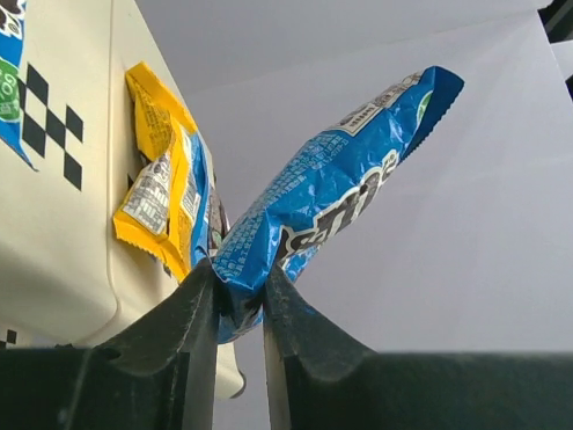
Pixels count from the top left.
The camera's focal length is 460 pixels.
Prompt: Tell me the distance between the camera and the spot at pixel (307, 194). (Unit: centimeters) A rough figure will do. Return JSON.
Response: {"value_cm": 14}

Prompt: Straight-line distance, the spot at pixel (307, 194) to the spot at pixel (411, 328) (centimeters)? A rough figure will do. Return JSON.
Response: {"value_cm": 59}

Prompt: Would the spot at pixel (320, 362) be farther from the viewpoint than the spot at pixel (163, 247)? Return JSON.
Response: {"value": false}

